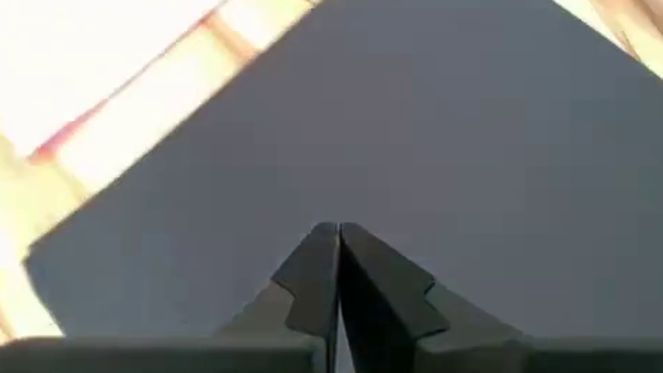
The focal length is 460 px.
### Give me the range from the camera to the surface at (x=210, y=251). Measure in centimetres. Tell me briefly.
21.8 cm.

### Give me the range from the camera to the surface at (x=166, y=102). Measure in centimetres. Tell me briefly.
24.8 cm.

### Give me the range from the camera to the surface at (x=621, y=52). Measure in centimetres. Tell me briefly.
22.5 cm.

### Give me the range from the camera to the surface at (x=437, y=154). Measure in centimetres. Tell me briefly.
22.0 cm.

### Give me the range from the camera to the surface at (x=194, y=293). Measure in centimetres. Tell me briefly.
21.2 cm.

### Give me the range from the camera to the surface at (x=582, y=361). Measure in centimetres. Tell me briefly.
3.6 cm.

